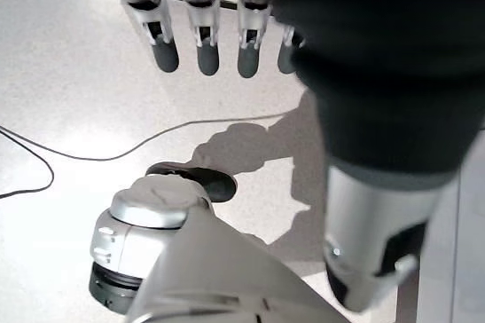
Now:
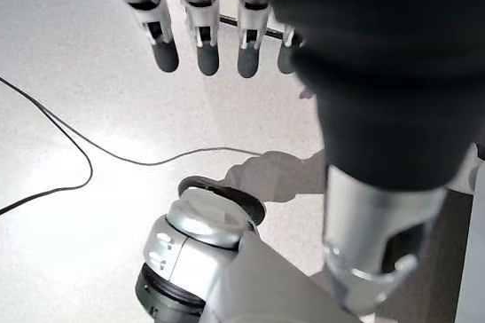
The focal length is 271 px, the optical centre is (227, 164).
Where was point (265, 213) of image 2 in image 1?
[237, 186]
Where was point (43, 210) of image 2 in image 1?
[8, 224]
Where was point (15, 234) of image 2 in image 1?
out of view
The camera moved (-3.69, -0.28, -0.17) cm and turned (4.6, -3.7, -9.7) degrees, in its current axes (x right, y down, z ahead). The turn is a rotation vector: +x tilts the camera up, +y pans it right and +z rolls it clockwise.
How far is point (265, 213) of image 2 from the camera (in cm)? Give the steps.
In image 1: (237, 186)
Lens distortion: small
Corrected for the turn = (237, 186) rotated by (-4.6, 3.7, 9.7) degrees = (249, 211)
Disparity in x = 249 - 265 = -16 px
Pixels from centre = 249 - 227 = 22 px
Depth = (focal length * move right - pixels from centre * move ahead) / disparity = (271 * (-3.69) - 22 * (-0.17)) / (-16) = (-999.99 - (-3.74)) / (-16) = -996.25 / (-16) = 62.3 cm
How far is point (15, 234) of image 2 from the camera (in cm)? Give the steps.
In image 1: out of view, so can't triangulate
Depth: about 55.7 cm
